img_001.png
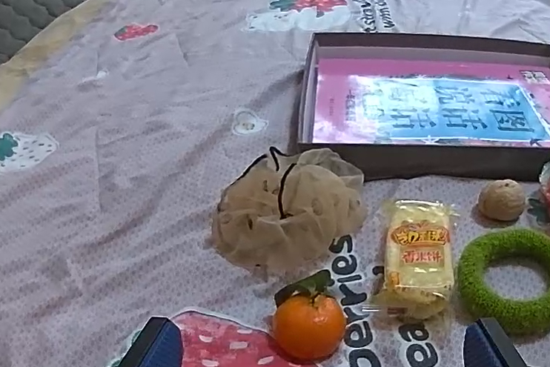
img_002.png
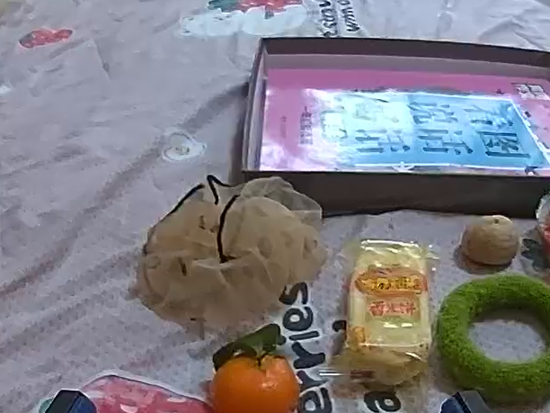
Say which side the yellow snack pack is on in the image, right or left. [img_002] right
